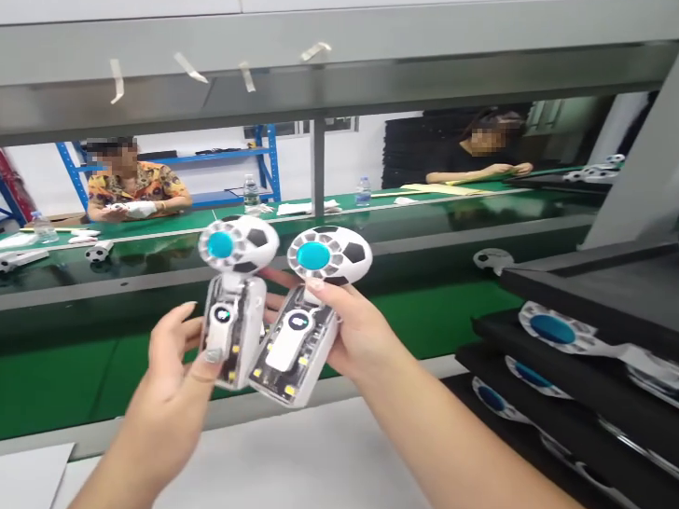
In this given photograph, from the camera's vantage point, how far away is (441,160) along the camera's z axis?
2013 mm

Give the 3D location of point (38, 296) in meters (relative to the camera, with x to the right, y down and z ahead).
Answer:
(-0.646, 0.135, 0.487)

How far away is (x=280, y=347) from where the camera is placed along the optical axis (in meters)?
0.224

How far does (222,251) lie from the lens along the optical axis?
212mm

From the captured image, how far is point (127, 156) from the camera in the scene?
1.077 m

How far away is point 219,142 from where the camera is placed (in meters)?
2.949

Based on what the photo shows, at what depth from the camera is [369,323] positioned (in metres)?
0.235

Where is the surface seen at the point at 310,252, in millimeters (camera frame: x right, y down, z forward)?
(-23, -2, 233)

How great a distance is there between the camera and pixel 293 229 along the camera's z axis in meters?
1.259

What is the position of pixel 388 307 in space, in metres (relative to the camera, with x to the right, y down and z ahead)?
(0.108, 0.175, 0.833)

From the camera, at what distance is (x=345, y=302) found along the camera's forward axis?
0.229 m

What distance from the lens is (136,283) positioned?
2.033ft
